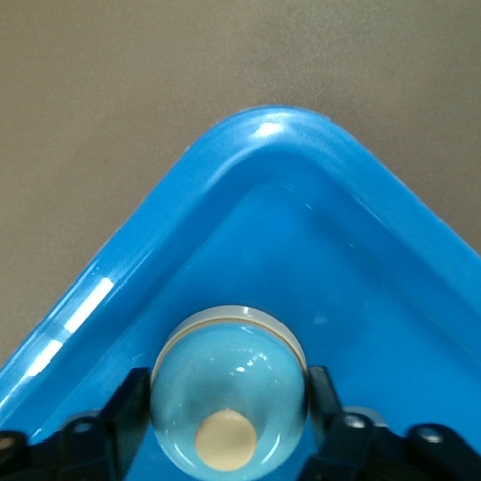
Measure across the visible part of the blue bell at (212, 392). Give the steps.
Physical span ≈ 5.3 cm
Endpoints: (151, 392), (307, 392)
Span in pixels = 307 − 151 = 156 px
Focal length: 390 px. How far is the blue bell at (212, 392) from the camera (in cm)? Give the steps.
Depth = focal length × physical span / span in pixels = 390 × 5.3 / 156 = 13.2 cm
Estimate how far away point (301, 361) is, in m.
0.139
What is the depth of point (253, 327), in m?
0.135
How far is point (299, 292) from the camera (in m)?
0.162
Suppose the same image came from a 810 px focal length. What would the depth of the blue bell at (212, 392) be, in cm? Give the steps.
Depth = focal length × physical span / span in pixels = 810 × 5.3 / 156 = 27.5 cm
